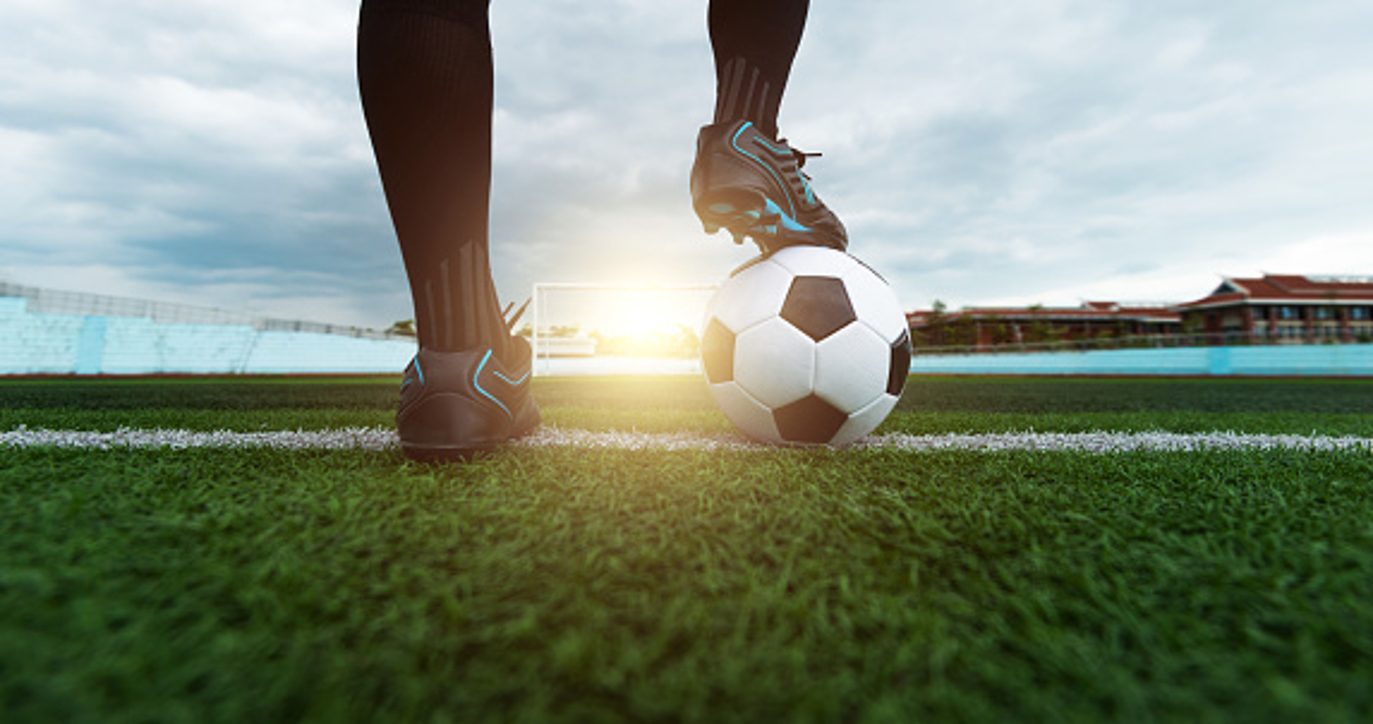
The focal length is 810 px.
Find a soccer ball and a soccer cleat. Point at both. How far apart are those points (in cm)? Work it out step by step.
Soccer ball: at (806, 348), depth ≈ 84.3 cm
Soccer cleat: at (758, 190), depth ≈ 85.9 cm
Gap across the image ≈ 17.5 cm
Depth gap = 85.9 - 84.3 = 1.6 cm
Distance = sqrt(gap across the image^2 + depth gap^2) = sqrt(17.5^2 + 1.6^2) = 17.6 cm
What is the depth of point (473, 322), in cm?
74.2
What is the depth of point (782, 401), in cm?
84.4
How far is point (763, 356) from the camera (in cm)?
85.2
